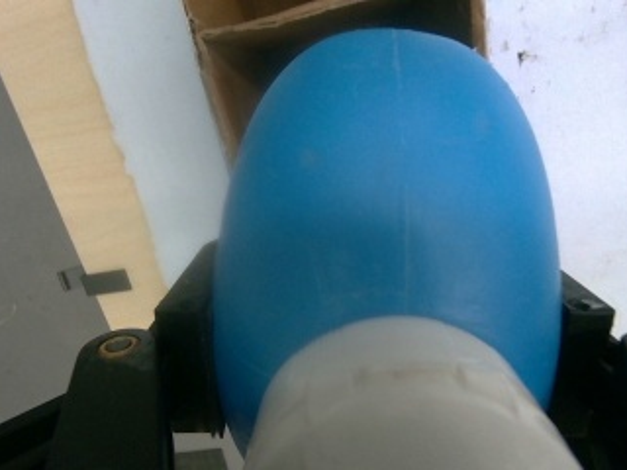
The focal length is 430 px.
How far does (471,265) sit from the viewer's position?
66 millimetres

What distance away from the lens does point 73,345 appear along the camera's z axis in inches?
47.64

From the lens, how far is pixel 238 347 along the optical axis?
0.071 metres

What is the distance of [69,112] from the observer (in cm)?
34.5

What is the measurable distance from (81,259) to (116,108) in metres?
0.148

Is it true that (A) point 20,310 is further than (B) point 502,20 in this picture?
Yes

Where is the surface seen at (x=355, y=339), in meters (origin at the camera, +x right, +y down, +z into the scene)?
(0.006, 0.015, 0.060)

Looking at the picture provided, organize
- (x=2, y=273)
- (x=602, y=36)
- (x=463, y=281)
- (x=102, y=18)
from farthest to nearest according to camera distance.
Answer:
(x=2, y=273), (x=102, y=18), (x=602, y=36), (x=463, y=281)

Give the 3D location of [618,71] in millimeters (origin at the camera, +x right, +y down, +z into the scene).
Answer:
(213, -115, 292)

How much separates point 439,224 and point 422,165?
0.010m

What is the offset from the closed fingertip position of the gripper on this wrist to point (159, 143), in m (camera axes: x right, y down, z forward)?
(-0.132, -0.079, 0.223)

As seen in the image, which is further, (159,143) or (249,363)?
(159,143)

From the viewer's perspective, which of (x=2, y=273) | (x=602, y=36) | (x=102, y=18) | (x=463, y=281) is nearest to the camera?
(x=463, y=281)

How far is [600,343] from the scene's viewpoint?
7.5cm

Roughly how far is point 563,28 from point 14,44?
40.7 cm

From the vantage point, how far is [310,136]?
0.237 ft

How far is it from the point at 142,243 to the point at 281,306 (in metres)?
0.344

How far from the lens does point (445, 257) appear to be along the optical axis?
0.214ft

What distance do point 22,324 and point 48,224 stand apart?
0.325 m

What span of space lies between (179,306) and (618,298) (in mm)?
389

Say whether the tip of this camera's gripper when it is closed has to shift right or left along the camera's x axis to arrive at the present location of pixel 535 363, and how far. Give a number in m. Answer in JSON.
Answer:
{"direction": "right", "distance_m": 0.026}

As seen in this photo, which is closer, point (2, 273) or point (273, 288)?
point (273, 288)

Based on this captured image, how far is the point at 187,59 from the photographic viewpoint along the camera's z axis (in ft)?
1.036

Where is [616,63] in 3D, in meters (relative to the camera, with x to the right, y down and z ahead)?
(0.211, -0.119, 0.291)

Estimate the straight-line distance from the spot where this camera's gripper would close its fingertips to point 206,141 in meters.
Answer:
0.252

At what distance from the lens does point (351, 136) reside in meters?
0.071

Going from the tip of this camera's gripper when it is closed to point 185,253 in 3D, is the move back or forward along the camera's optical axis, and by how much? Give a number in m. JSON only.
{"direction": "forward", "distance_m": 0.251}
